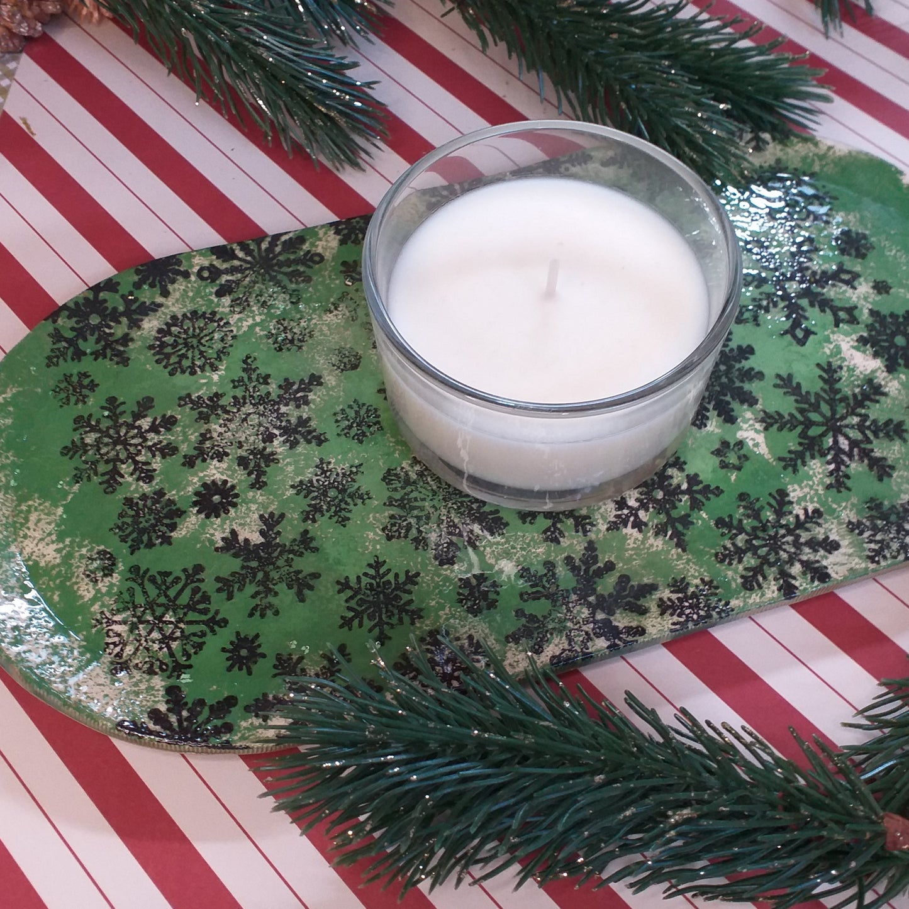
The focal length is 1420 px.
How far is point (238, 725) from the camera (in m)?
0.289
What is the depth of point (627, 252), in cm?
30.4
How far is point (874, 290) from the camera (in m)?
0.335
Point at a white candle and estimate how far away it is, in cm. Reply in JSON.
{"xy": [549, 309], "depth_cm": 29.2}
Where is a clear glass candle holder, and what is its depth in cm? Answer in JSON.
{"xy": [545, 428], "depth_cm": 27.6}
